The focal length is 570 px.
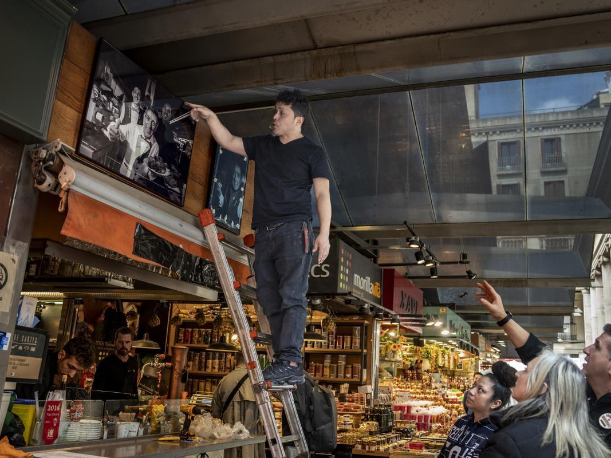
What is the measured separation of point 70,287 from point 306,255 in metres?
3.24

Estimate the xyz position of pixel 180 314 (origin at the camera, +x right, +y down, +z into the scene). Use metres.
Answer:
(-2.28, 1.56, 10.46)

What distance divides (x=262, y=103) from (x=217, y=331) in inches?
232

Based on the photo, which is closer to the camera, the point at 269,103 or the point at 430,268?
the point at 269,103

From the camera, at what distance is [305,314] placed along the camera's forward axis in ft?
12.0

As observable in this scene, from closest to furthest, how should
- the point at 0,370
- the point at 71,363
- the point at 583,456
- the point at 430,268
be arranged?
the point at 583,456 < the point at 0,370 < the point at 71,363 < the point at 430,268

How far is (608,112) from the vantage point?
7.08 meters

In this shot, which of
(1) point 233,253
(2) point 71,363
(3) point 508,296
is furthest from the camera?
(3) point 508,296

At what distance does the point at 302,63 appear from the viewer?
4.49 metres

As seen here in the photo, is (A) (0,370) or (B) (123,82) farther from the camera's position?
(B) (123,82)

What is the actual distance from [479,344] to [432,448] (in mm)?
19710

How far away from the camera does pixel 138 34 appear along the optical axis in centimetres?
406

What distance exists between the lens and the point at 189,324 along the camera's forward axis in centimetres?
1115

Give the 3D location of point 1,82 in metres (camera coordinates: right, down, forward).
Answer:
(-1.57, -0.75, 2.97)

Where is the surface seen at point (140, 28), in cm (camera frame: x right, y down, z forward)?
(-116, -141, 403)

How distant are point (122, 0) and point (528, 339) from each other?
3528 mm

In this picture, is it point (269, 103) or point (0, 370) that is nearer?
point (0, 370)

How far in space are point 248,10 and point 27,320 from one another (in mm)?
2759

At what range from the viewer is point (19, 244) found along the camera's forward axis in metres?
3.22

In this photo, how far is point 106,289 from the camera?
5.71 m

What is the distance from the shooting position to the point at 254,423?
5.29 meters

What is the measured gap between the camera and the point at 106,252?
4192mm

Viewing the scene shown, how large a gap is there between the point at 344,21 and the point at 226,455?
456 centimetres
